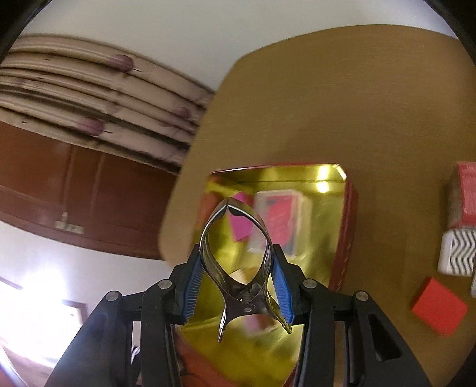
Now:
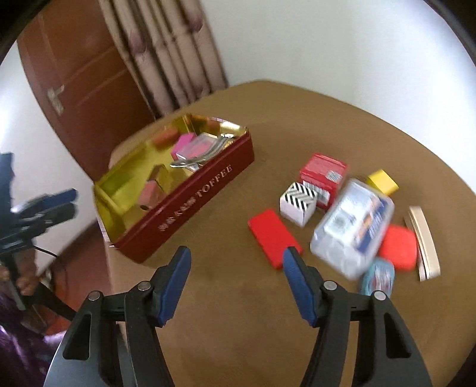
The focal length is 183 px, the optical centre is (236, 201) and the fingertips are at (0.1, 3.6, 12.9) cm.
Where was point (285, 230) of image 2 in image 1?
[453, 295]
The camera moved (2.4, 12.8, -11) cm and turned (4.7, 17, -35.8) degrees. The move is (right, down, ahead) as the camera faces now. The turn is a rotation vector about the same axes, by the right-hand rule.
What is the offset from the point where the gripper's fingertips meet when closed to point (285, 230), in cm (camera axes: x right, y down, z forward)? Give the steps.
In image 1: (453, 295)
Lens distortion: too large to triangulate
Depth by eye ≈ 18.1 cm
Right of the camera ≈ 5.0 cm
Down from the camera ≈ 3.0 cm
From the fingertips = (right, down, depth) − fingertips = (5.0, 3.0, 18.1) − (0.1, 3.6, 12.9) = (4.9, -0.6, 5.2) cm
Between the fingers? no
